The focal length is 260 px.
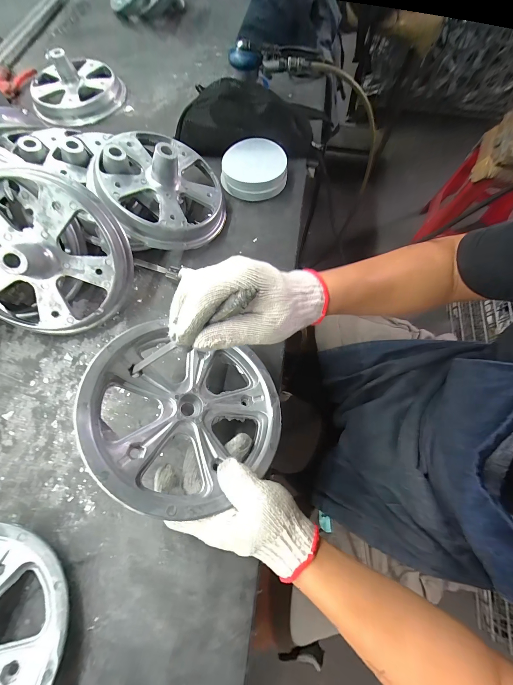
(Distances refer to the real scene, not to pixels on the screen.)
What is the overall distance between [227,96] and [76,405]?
20.42 inches

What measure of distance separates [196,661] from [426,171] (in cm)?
156.3

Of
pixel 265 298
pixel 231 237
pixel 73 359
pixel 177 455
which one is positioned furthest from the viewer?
pixel 231 237

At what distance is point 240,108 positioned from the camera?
43.8cm

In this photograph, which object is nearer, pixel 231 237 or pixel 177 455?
pixel 177 455

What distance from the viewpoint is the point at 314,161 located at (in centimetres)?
50.3

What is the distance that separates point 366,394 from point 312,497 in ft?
0.646

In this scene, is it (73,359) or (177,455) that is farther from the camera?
(73,359)

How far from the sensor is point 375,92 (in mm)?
889

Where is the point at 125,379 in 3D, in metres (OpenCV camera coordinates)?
(-0.144, 0.040, 0.286)

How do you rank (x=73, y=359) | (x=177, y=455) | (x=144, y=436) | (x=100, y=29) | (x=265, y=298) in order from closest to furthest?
(x=265, y=298)
(x=144, y=436)
(x=177, y=455)
(x=73, y=359)
(x=100, y=29)

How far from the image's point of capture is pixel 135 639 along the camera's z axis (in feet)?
0.899

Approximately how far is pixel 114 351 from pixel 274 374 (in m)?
0.201

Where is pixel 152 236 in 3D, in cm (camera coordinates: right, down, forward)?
(-16.0, -16.2, 40.0)

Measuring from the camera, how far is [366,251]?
1230 millimetres

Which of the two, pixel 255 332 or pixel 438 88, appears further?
pixel 438 88

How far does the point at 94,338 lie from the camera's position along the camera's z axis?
0.400 m

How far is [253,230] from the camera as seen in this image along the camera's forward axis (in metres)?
0.460

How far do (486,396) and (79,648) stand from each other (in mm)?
488

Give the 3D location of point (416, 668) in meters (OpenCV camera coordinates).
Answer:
(0.135, 0.275, 0.220)

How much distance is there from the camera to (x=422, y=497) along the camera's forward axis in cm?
34.7

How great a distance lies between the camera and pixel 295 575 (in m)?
0.245

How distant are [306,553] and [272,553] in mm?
33
